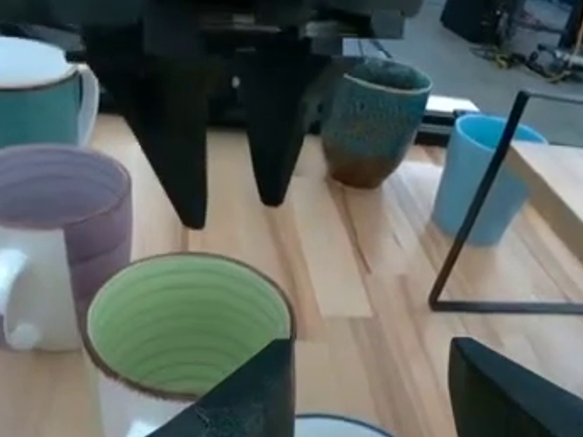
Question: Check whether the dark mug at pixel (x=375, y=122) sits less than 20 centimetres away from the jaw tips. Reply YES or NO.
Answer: NO

